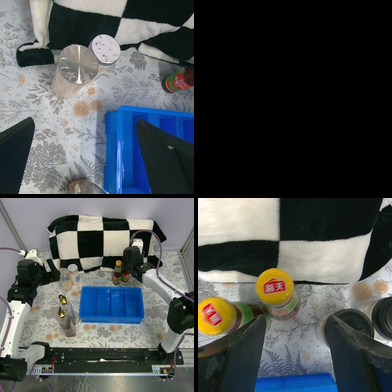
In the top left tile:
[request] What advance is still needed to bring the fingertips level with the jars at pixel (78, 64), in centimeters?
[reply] 14.3 centimeters.
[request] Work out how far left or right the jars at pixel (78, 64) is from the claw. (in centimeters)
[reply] Left: 1.4 centimeters.
